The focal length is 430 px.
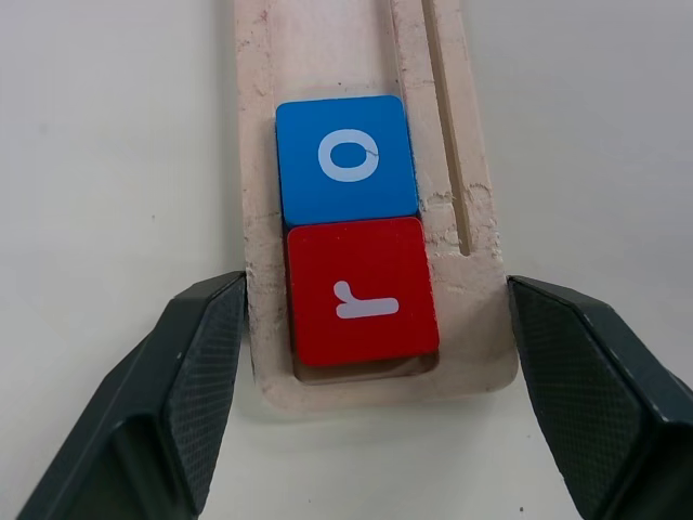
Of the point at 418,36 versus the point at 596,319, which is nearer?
the point at 596,319

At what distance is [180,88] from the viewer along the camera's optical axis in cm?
11.9

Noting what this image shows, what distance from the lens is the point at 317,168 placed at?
96mm

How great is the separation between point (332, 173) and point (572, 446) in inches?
2.78

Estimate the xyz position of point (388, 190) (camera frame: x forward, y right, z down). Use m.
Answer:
(0.095, 0.009, -0.016)

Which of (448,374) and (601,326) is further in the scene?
(448,374)

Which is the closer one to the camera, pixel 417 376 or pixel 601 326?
pixel 601 326

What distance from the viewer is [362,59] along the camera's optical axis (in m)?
0.11

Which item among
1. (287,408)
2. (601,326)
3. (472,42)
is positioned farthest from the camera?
(472,42)

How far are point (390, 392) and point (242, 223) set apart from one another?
57 millimetres

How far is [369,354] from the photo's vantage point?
3.46 inches

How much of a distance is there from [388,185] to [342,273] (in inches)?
0.89

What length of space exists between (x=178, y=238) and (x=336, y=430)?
0.06 m

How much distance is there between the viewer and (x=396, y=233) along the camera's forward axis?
93 millimetres

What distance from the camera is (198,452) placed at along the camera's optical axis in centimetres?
6.8

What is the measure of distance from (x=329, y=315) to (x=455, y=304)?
30 millimetres

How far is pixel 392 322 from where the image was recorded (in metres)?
0.09

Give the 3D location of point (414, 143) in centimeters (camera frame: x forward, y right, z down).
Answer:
(10.3, 1.7, -2.9)

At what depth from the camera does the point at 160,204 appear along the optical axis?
0.11m

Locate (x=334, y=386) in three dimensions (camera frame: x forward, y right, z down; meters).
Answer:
(0.094, -0.003, 0.028)

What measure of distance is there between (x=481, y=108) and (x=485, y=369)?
7.3 cm

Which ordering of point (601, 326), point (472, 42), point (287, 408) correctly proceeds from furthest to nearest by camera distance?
1. point (472, 42)
2. point (287, 408)
3. point (601, 326)

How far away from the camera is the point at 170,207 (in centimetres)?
11.2
